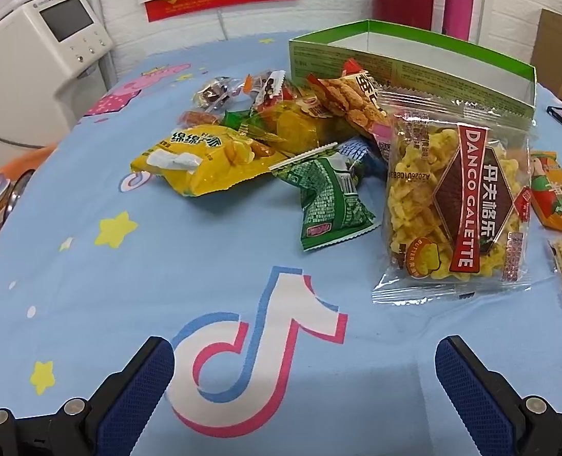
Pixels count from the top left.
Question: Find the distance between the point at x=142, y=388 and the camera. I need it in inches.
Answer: 3.1 in

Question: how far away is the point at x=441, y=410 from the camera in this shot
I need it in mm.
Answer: 134 mm

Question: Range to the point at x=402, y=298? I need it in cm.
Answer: 18.5 cm

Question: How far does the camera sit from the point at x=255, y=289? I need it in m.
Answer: 0.201 m

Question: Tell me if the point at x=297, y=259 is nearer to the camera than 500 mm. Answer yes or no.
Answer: Yes

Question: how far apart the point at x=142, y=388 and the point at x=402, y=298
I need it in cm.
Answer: 15.8 cm

